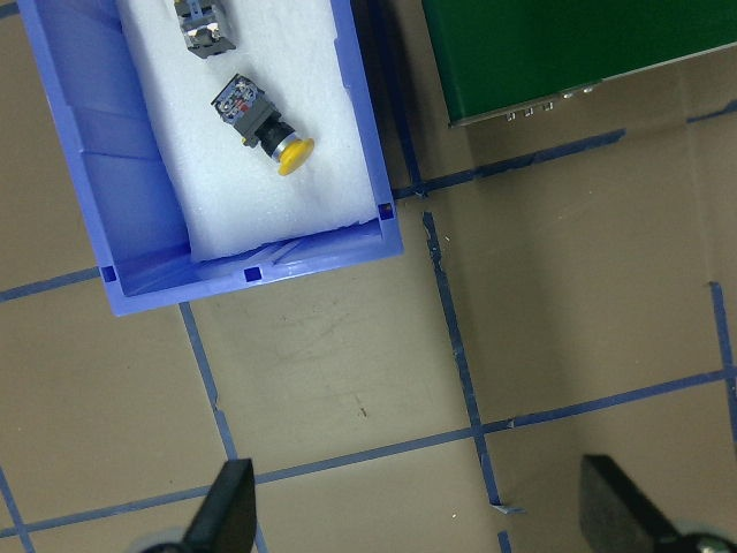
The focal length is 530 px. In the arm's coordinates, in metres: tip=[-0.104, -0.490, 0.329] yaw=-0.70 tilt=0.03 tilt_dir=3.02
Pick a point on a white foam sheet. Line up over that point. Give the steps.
White foam sheet: at (238, 206)
Where the gripper would land: (397, 293)
Error right in the picture: about -0.133 m
Error up in the picture: about 0.082 m
Picture right, in the arm's axes = (cos(yaw), sin(yaw)) = (cos(-0.70), sin(-0.70)) = (0.765, -0.644)
Picture up, in the arm's axes = (-sin(yaw), cos(yaw)) = (0.644, 0.765)
Move = error right * picture right + error up * picture up = -0.133 * (0.765, -0.644) + 0.082 * (0.644, 0.765) = (-0.049, 0.148) m
New position = tip + move = (-0.104, -0.490) + (-0.049, 0.148) = (-0.153, -0.342) m
Distance to move = sqrt((-0.049)^2 + 0.148^2) = 0.156 m
Lined up before moving (within 0.02 m)? 0.156 >= 0.02, so no
